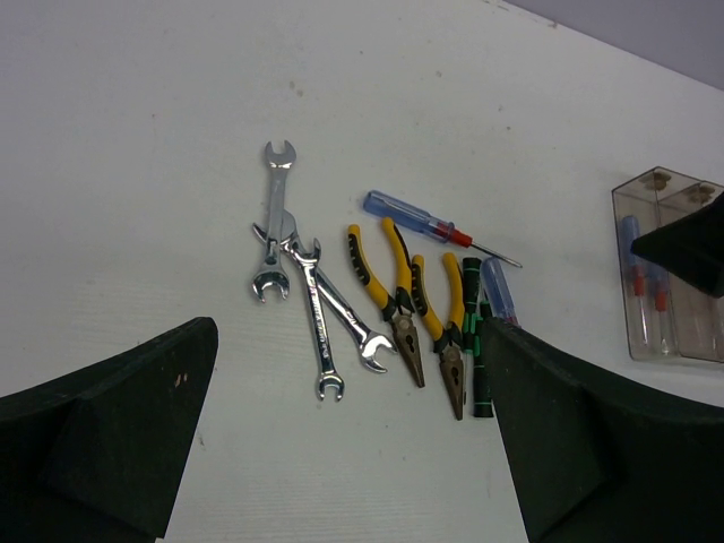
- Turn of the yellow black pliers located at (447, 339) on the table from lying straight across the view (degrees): 88
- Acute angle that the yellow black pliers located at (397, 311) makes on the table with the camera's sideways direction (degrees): 71
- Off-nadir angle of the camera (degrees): 26
